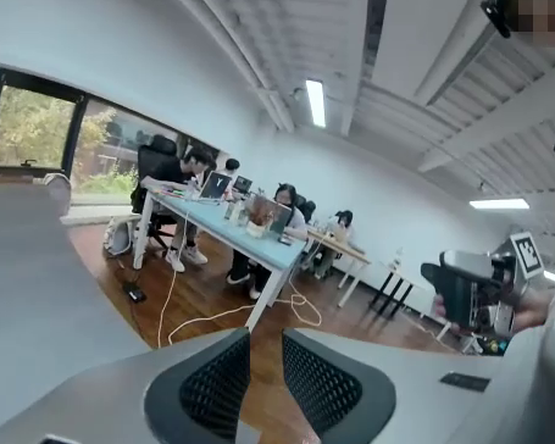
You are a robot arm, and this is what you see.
- What distance separates the spot at pixel column 401, row 207 from the camera in metres?
- 3.66 m
- I'd like to know the distance between the spot at pixel column 192, row 94 and the spot at pixel column 279, row 306. I need it in metres.
- 3.03 m
- The spot at pixel column 401, row 207 from the spot at pixel column 322, row 242, distance in metres?
- 2.47 m
- the depth at the spot at pixel column 237, row 132 in metres?
- 3.61 m
- Give the depth of the spot at pixel column 279, row 306 relative to the camera. I need it in metres.
- 1.87 m
- Which of the spot at pixel column 153, row 220 and the spot at pixel column 322, row 242 is at the greater distance from the camera?
- the spot at pixel column 322, row 242
- I'd like the distance from the camera to the spot at pixel column 192, row 94. I need it in metres.
- 2.20 m
- What's the distance to the spot at pixel column 275, row 332 from the camera position in metres?
- 1.45 m
